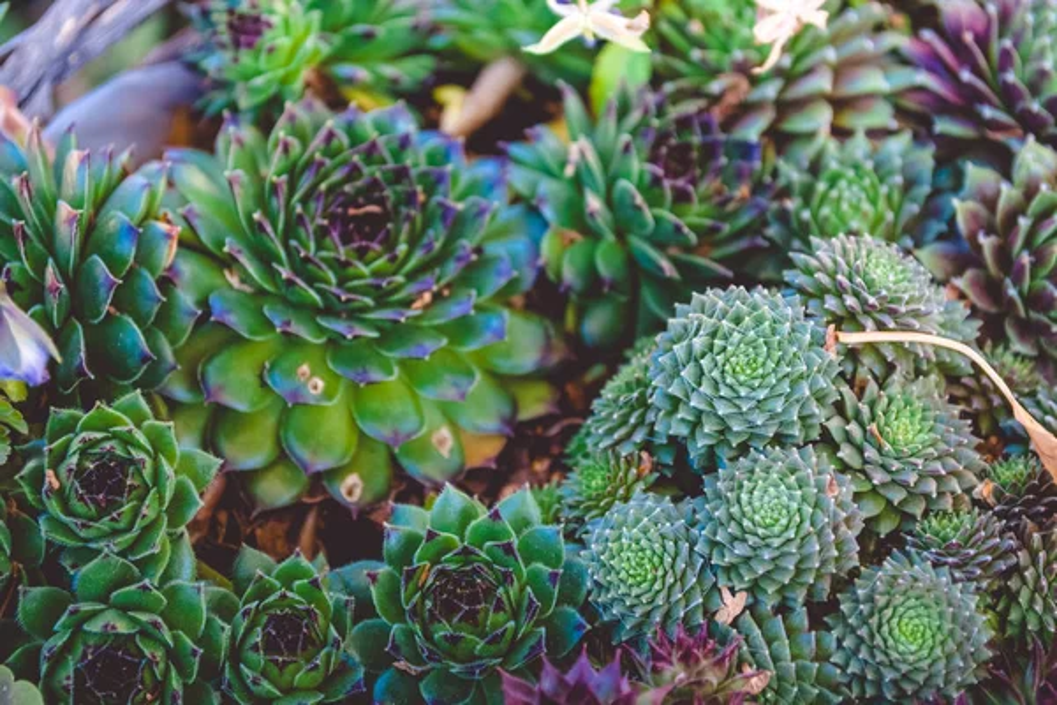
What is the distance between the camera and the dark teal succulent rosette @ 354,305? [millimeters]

Around 387 millimeters.

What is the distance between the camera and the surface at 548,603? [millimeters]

Around 345 millimeters.

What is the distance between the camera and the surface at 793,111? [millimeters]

Around 427 millimeters.

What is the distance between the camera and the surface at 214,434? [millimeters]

Around 384 millimeters.

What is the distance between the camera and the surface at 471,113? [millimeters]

Around 450 millimeters.

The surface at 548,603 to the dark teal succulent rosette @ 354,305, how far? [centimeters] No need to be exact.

approx 9 centimeters

